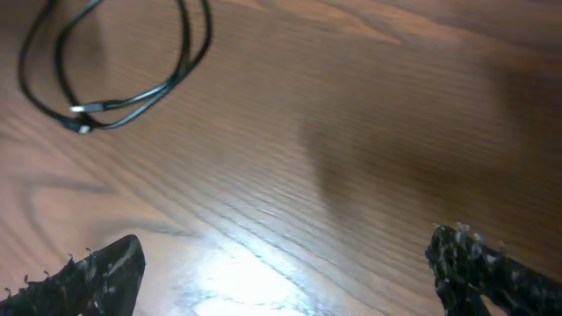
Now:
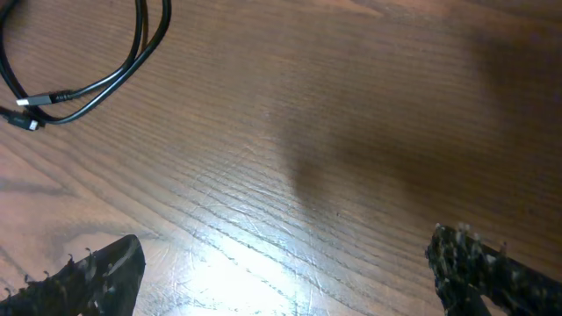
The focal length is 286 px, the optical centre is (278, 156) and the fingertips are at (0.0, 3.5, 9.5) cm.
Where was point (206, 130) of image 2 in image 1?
[240, 139]
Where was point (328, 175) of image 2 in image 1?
[351, 183]
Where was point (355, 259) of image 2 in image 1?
[374, 261]
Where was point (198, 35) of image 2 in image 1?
[235, 55]
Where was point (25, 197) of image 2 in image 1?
[71, 193]
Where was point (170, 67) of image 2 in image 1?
[209, 82]
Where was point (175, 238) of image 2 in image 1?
[207, 236]
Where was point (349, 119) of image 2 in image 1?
[370, 134]
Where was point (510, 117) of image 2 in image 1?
[518, 136]
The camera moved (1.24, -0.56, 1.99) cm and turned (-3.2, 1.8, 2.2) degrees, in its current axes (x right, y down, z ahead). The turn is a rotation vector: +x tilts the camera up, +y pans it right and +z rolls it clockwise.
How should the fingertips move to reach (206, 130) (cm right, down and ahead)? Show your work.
Same point in image 1: (240, 139)
Lens distortion: small
Corrected for the turn = (240, 139) rotated by (3.2, -1.8, -2.2) degrees = (230, 124)
Disparity in x = 230 - 206 = 24 px
Pixels from centre = 230 - 278 = -48 px
Depth = (focal length * move right - pixels from centre * move ahead) / disparity = (286 * 1.24 - (-48) * 1.99) / 24 = (354.64 - (-95.52)) / 24 = 450.16 / 24 = 18.8 cm
Right of the camera = (x - centre x) * depth / focal length = (206 - 278) * 18.8 / 286 = -4.7 cm
Down from the camera = (y - centre y) * depth / focal length = (130 - 156) * 18.8 / 286 = -1.7 cm
Offset = (right, down, depth) - fingertips = (-4.7, -1.7, 18.8) - (0.0, 3.5, 9.5) = (-4.7, -5.2, 9.3) cm
Would the fingertips close on that exact spot? no
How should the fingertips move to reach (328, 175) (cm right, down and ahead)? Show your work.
Same point in image 1: (351, 183)
Lens distortion: small
Corrected for the turn = (351, 183) rotated by (3.2, -1.8, -2.2) degrees = (342, 164)
Disparity in x = 342 - 328 = 14 px
Pixels from centre = 342 - 278 = 64 px
Depth = (focal length * move right - pixels from centre * move ahead) / disparity = (286 * 1.24 - 64 * 1.99) / 14 = (354.64 - 127.36) / 14 = 227.28 / 14 = 16.2 cm
Right of the camera = (x - centre x) * depth / focal length = (328 - 278) * 16.2 / 286 = 2.8 cm
Down from the camera = (y - centre y) * depth / focal length = (175 - 156) * 16.2 / 286 = 1.1 cm
Offset = (right, down, depth) - fingertips = (2.8, 1.1, 16.2) - (0.0, 3.5, 9.5) = (2.8, -2.4, 6.7) cm
Would the fingertips close on that exact spot? no
